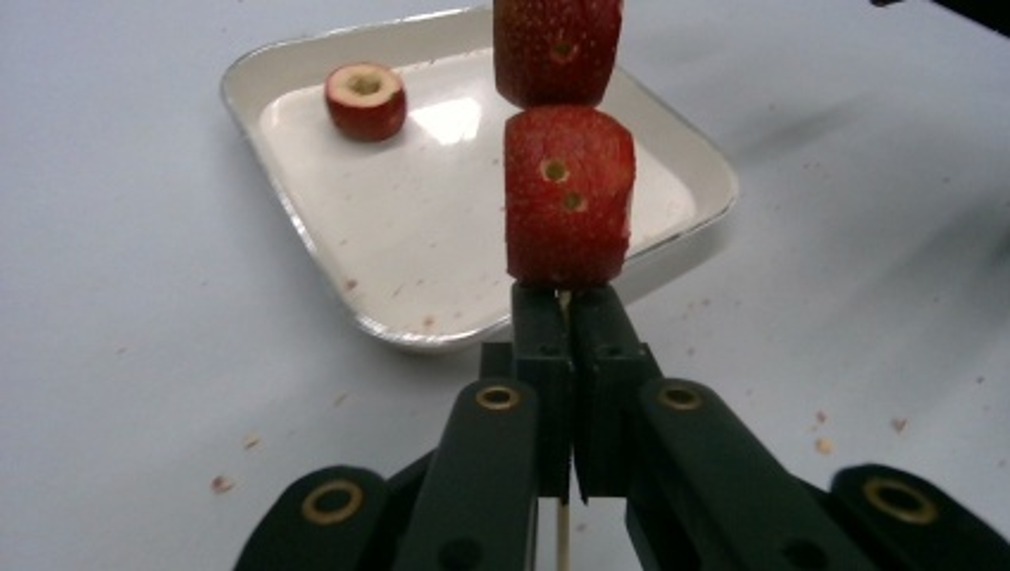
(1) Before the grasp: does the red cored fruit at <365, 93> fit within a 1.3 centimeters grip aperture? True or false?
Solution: false
